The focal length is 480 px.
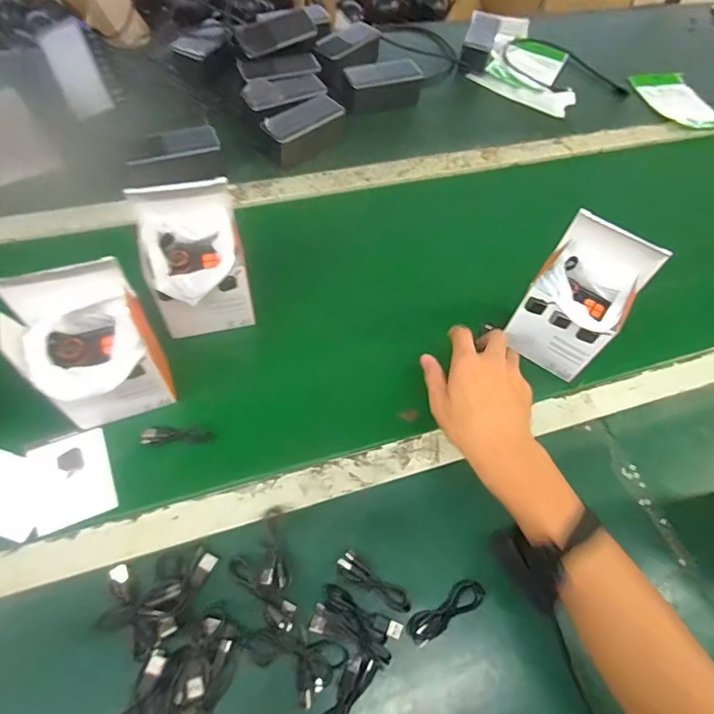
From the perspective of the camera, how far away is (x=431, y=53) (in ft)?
2.961

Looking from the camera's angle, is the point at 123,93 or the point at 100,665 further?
the point at 123,93

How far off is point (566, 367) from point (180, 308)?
440 millimetres

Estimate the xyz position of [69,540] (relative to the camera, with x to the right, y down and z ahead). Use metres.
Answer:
(-0.260, 0.166, 0.435)

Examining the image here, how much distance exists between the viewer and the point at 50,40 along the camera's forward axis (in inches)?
25.80

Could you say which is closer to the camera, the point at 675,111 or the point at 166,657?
the point at 166,657

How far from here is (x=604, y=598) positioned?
0.350 metres

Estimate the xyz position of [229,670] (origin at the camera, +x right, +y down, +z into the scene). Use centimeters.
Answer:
(-10.5, 26.0, 39.7)

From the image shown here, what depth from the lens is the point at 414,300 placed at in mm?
617

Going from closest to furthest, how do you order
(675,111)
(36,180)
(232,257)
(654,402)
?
(232,257) → (654,402) → (36,180) → (675,111)

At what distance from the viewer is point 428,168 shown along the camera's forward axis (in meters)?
0.750

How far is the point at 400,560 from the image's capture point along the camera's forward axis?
46.0cm

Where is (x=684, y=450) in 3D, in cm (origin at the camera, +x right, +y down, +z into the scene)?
(37.2, 10.7, 54.7)

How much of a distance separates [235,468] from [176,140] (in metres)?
0.438

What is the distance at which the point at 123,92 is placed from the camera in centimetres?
69.7

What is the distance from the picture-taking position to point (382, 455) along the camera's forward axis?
0.504 metres

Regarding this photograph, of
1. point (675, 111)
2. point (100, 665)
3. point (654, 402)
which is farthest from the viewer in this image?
point (675, 111)

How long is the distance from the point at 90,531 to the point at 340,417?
0.300 metres

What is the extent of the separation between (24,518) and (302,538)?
0.258 m

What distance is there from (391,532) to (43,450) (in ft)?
1.167

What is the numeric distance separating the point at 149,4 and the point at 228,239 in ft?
4.801

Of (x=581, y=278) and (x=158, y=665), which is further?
(x=581, y=278)

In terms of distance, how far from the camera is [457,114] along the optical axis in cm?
86.8
